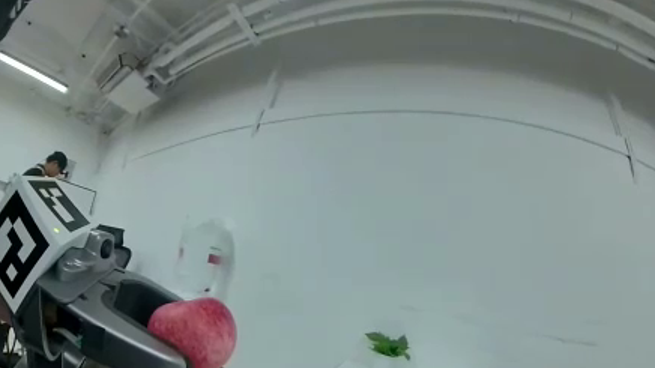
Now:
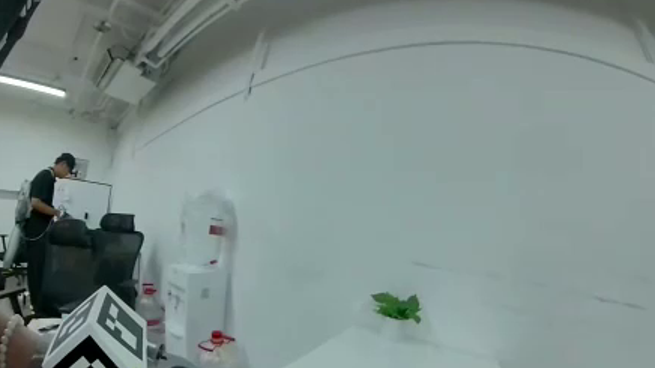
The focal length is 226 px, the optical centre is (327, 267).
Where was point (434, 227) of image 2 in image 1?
[423, 276]
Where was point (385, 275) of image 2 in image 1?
[375, 316]
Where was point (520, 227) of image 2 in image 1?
[494, 280]
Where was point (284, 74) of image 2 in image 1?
[294, 117]
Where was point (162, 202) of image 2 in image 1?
[153, 220]
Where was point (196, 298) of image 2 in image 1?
hidden
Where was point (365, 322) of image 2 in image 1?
[359, 357]
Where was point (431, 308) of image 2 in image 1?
[416, 347]
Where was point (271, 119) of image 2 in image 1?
[278, 159]
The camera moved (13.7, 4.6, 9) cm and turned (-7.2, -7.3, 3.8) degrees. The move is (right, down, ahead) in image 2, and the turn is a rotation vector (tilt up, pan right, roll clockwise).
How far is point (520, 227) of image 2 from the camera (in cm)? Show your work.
Same point in image 1: (494, 280)
Lens distortion: too large to triangulate
Depth ≈ 67.5 cm
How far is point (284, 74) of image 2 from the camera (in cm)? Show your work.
Same point in image 1: (294, 117)
Lens distortion: too large to triangulate
Depth ≈ 113.3 cm
